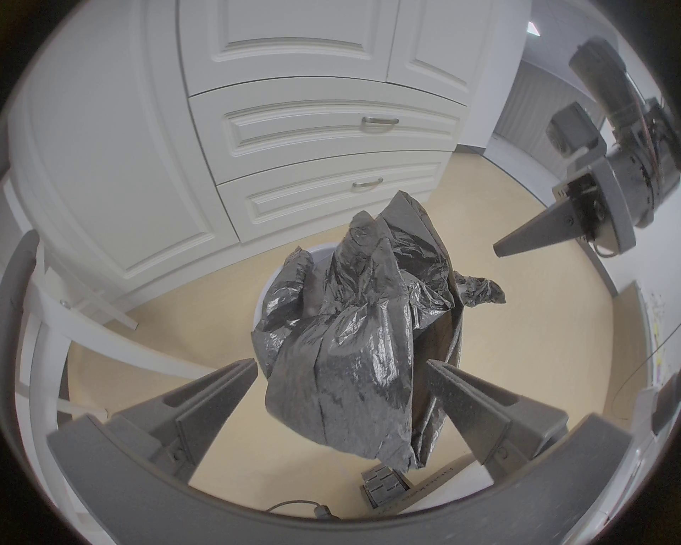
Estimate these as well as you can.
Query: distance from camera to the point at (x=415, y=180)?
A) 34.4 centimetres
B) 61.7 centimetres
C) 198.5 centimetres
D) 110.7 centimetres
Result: B
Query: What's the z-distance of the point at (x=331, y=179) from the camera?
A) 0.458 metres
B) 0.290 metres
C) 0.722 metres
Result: A
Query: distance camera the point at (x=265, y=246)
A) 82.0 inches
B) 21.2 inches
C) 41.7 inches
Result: B
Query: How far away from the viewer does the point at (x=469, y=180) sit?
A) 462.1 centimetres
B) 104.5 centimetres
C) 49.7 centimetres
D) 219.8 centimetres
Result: B
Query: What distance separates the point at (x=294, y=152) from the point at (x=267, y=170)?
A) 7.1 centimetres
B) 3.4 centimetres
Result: A
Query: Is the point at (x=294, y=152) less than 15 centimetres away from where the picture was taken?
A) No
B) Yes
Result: A
